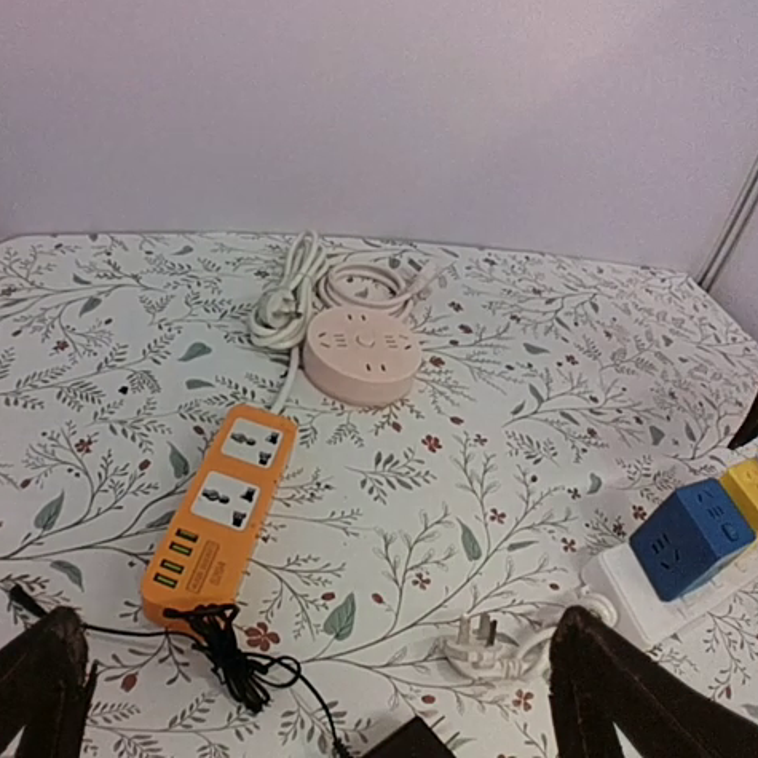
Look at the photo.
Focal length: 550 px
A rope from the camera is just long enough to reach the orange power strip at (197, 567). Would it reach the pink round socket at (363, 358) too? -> No.
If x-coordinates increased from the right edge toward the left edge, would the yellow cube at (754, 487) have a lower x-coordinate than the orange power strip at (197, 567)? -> Yes.
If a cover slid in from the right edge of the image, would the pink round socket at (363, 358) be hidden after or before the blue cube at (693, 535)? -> After.
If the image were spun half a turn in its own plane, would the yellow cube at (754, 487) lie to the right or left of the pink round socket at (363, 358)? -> Left.
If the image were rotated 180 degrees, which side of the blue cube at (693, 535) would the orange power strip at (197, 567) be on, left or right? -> Right.
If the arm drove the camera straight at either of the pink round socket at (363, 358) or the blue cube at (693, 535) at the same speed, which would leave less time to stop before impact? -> The blue cube.
